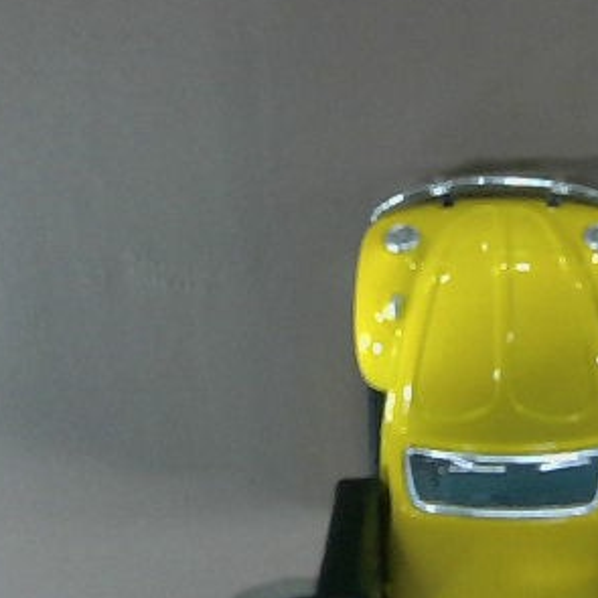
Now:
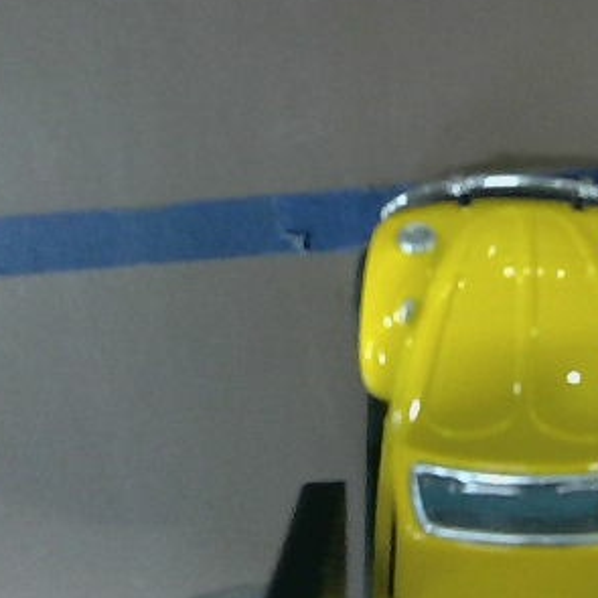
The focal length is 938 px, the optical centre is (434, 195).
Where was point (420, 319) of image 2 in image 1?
moved
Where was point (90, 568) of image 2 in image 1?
out of view
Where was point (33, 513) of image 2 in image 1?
out of view
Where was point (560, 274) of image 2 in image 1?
moved
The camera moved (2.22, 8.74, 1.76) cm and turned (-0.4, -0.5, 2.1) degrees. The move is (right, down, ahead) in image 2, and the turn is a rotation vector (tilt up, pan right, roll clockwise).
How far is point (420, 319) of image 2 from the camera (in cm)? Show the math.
In image 1: it moved, so can't triangulate
Depth: about 14.3 cm
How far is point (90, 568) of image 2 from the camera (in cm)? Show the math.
In image 1: out of view, so can't triangulate
Depth: about 17.6 cm
